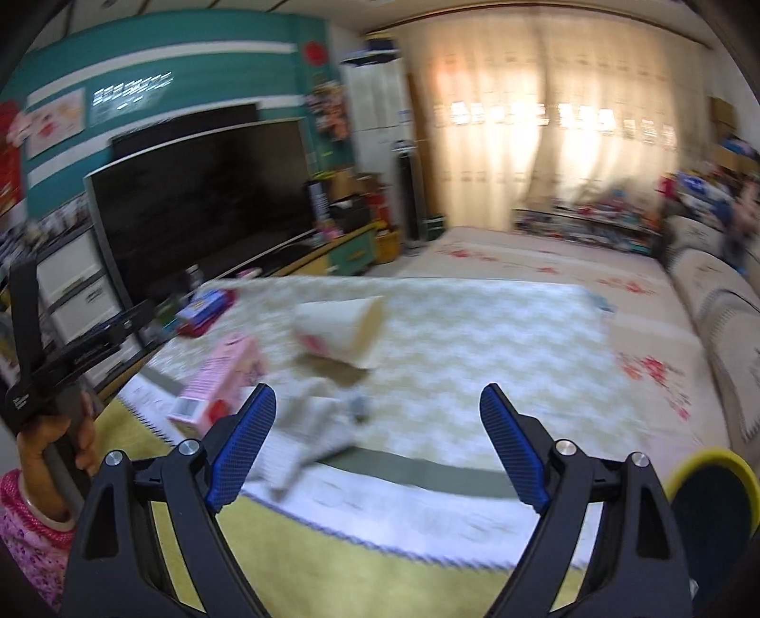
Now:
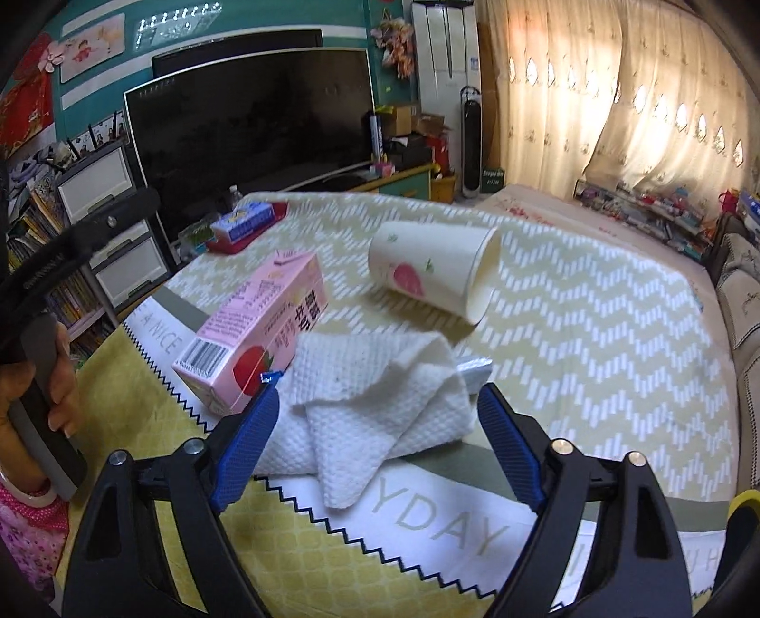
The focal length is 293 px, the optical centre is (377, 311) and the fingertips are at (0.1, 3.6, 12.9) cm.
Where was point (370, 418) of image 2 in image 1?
[289, 434]
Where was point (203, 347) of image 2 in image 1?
[185, 402]
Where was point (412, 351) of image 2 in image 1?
[303, 389]
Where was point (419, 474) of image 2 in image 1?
[331, 470]
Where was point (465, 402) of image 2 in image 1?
[348, 419]
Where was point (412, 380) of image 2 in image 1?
[310, 407]
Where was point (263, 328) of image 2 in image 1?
[223, 388]
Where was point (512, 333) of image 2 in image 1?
[400, 370]
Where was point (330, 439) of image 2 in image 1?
[266, 447]
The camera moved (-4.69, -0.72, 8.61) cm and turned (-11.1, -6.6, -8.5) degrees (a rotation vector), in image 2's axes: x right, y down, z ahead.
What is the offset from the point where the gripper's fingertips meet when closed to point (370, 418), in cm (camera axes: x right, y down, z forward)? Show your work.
In image 1: (289, 434)
Lens distortion: too large to triangulate
Estimated depth ≈ 12.2 cm
Right of the camera ≈ -0.3 cm
Down from the camera ≈ 4.7 cm
From the fingertips = (right, down, depth) - fingertips = (-0.3, 4.7, 12.2) - (0.1, 3.6, 12.9) = (-0.4, 1.1, -0.7) cm
If I closed now, would that point be between the fingertips? yes
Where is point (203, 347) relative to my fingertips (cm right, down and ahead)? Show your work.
In image 1: (185, 402)
Lens distortion: too large to triangulate
Estimated depth ≈ 14.0 cm
Right of the camera ≈ -9.6 cm
Down from the camera ≈ 2.0 cm
From the fingertips = (right, down, depth) - fingertips = (-9.6, 2.0, 14.0) - (0.1, 3.6, 12.9) = (-9.7, -1.6, 1.1) cm
If I closed now, would that point be between the fingertips? no
